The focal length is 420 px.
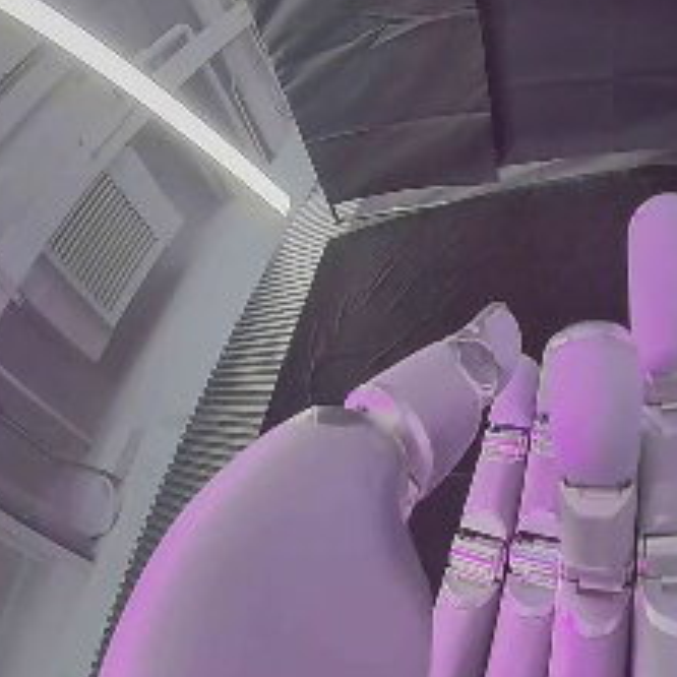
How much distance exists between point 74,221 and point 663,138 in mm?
2086

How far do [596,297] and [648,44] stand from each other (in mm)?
576

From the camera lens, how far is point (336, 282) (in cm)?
131.7

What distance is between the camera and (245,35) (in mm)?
2458

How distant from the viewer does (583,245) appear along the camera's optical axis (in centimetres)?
88.9

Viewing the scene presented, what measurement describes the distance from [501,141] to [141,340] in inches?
62.94

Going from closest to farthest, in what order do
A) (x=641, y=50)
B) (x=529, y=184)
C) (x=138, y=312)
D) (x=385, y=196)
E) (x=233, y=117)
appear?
(x=641, y=50) < (x=529, y=184) < (x=385, y=196) < (x=138, y=312) < (x=233, y=117)

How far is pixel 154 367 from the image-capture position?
1.790 metres

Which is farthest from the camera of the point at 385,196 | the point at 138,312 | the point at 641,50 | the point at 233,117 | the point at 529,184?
the point at 233,117

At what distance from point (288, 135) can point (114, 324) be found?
150.7cm

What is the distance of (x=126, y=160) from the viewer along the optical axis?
1780 millimetres

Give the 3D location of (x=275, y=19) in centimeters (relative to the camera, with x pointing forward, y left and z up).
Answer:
(115.1, 20.2, 76.7)

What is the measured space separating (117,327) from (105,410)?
29.7 centimetres

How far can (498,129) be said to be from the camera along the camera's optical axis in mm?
1125

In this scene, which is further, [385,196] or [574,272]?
[385,196]

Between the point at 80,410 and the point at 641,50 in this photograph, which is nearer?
the point at 641,50

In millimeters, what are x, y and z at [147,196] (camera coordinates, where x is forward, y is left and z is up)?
(1890, 902, 567)

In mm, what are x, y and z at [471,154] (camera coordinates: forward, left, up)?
(1180, -377, 456)

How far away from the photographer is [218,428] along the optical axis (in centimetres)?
124.2

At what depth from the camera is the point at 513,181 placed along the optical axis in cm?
115.6

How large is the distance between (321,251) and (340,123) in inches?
14.27

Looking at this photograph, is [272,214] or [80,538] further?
[272,214]

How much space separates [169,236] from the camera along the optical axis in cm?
199.0
